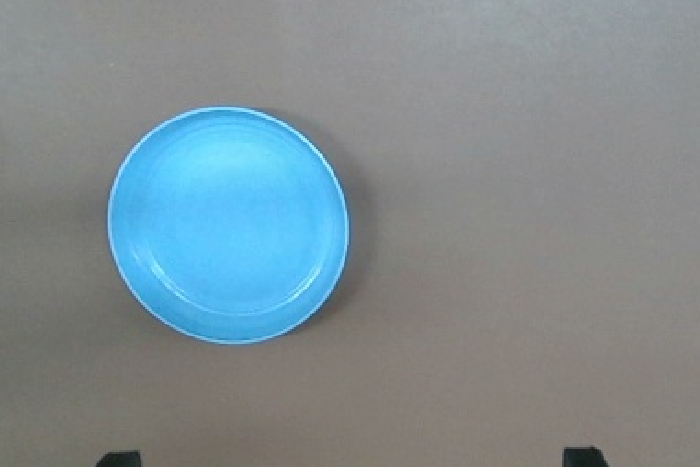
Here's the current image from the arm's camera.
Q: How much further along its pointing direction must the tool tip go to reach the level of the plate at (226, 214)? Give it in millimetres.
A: 429
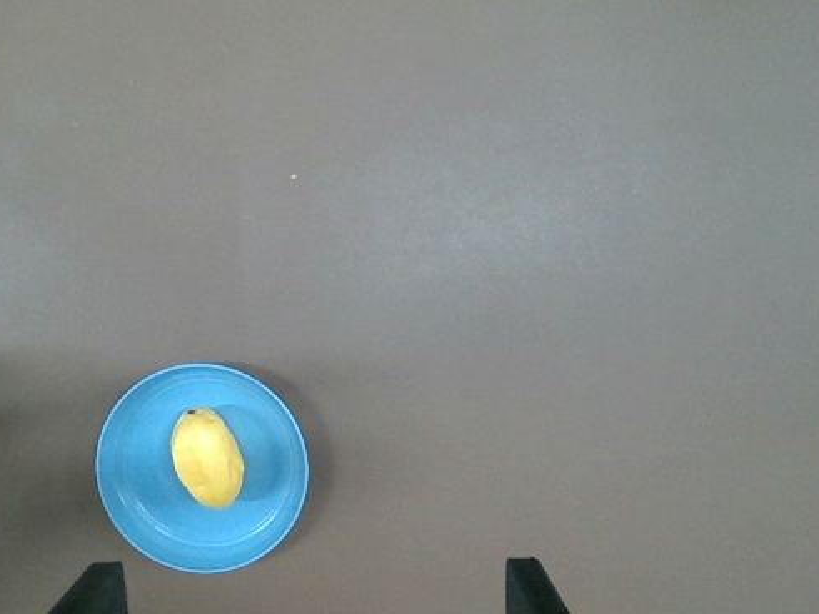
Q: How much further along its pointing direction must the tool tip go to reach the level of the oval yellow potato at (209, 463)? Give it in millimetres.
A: 375
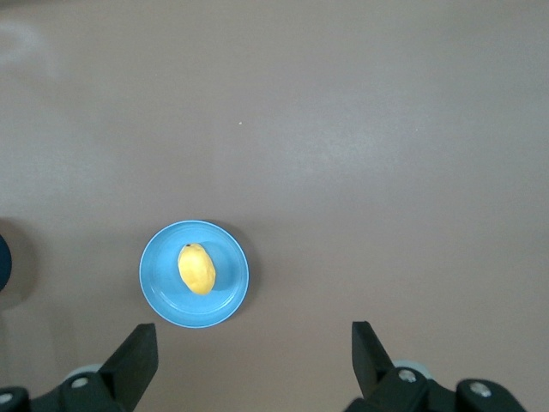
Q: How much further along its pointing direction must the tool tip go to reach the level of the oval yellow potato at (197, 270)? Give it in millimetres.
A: 374
